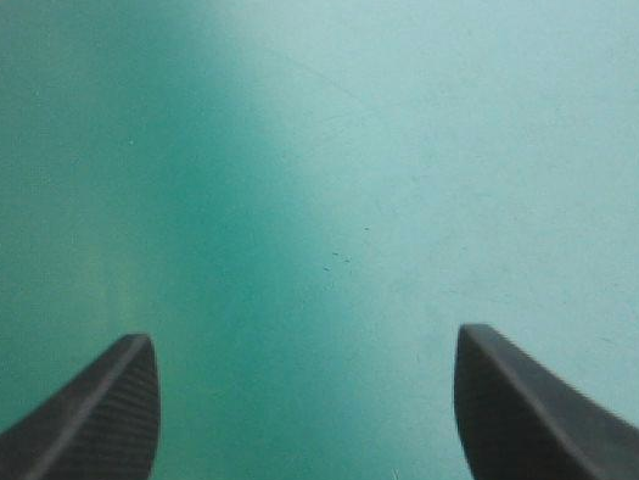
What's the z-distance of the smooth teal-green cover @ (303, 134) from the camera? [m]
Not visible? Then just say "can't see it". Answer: 0.481 m
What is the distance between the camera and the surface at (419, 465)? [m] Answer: 0.363 m
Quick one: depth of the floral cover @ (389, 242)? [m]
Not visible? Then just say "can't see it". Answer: can't see it
